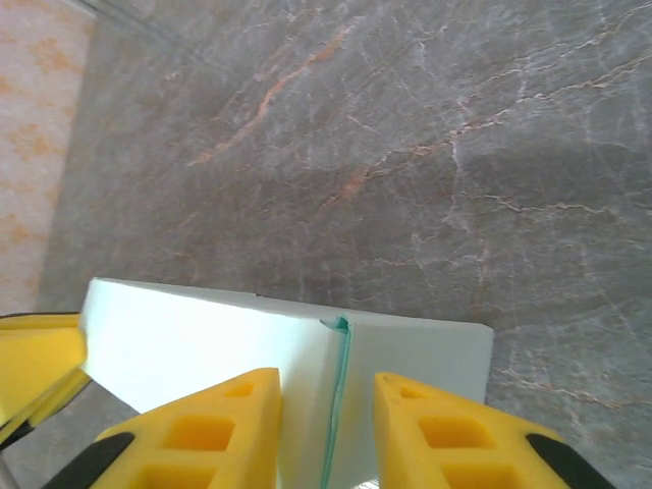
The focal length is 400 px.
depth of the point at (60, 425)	17.1 in
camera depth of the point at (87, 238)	18.7 in
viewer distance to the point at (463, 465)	2.3 in
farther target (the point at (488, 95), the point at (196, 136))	The point at (196, 136)
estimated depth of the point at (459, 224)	7.2 in
